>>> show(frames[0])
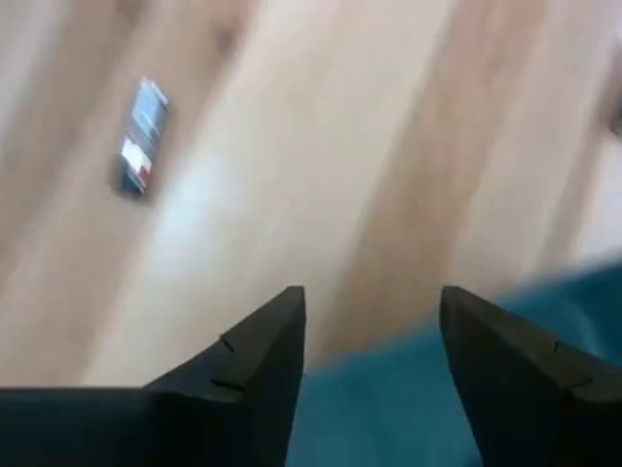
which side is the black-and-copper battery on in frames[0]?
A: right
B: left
B: left
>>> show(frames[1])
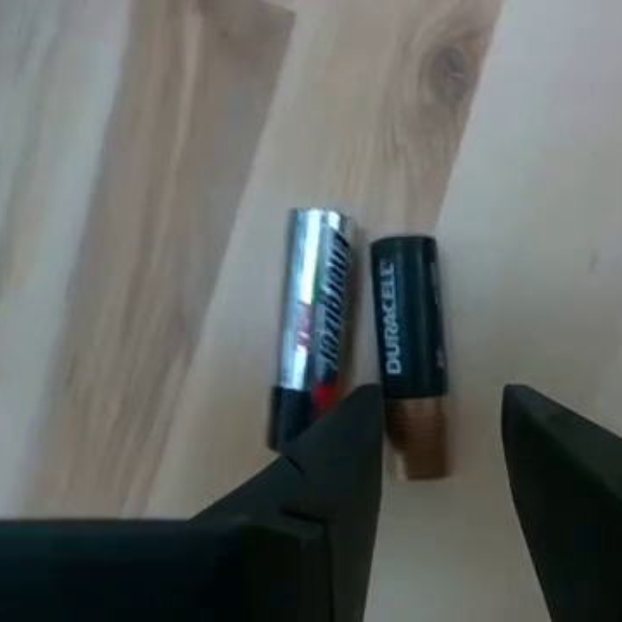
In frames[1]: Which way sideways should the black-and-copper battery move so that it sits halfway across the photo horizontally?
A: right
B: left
B: left
